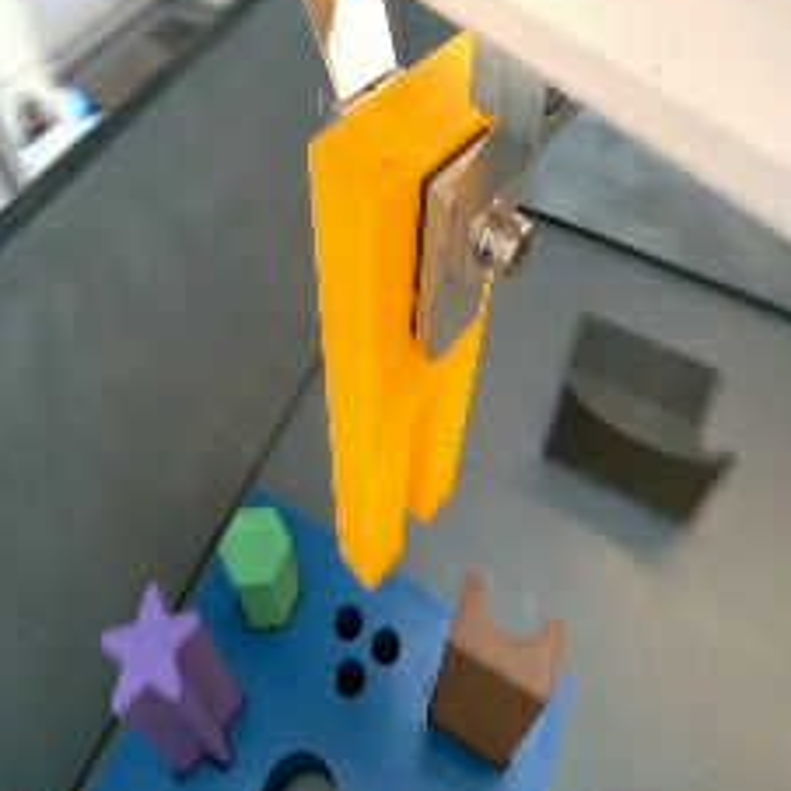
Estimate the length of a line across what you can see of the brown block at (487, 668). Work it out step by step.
Real size ≈ 4.7 cm
Edges: (445, 657), (550, 686)
Size in the image = √((550 − 445)² + (686 − 657)²) = 109 px
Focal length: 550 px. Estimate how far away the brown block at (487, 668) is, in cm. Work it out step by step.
Depth = focal length × real size / size in the image = 550 × 4.7 / 109 = 23.7 cm
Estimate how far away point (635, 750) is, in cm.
35.8
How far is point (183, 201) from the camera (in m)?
0.430
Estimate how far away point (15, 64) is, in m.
0.474
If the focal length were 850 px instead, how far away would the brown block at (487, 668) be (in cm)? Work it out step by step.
Depth = focal length × real size / size in the image = 850 × 4.7 / 109 = 36.7 cm
